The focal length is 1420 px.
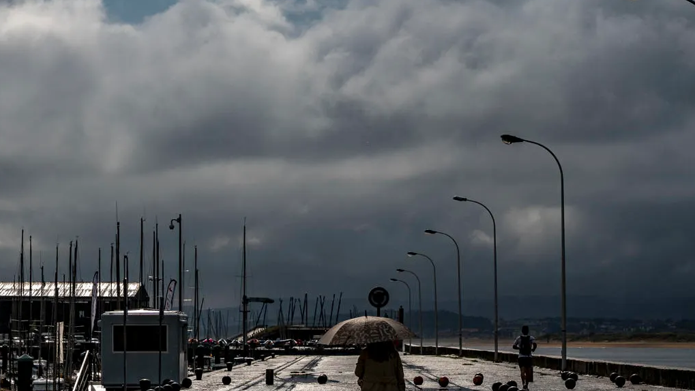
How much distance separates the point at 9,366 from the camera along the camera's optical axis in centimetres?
7864

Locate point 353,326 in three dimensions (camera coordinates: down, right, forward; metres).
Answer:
(1.99, 0.09, 21.64)

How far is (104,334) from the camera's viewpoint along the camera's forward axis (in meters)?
51.6

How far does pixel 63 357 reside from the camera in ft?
235

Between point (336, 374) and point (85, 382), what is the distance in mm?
11078

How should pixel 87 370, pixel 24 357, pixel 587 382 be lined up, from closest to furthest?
pixel 24 357
pixel 587 382
pixel 87 370

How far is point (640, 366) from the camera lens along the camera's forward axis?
171 feet

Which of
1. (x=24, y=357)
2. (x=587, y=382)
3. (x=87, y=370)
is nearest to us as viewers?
(x=24, y=357)

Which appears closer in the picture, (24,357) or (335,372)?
(24,357)

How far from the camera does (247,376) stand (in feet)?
210

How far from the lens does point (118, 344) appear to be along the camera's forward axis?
168 feet

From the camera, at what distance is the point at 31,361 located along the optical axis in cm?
3929

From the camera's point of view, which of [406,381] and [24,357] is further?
[406,381]

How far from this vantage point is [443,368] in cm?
7231

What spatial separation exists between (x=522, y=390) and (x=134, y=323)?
59.8 feet

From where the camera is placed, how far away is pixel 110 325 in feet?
170

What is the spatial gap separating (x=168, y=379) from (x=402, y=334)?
103 feet

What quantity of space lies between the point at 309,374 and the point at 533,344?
20058mm

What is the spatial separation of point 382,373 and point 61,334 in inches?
2160

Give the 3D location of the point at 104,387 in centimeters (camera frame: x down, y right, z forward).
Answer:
(722, -914, 5334)

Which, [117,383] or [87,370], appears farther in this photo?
[87,370]

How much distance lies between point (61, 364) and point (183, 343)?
23.2m

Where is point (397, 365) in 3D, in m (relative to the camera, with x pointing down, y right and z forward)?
(2.27, 0.66, 19.01)
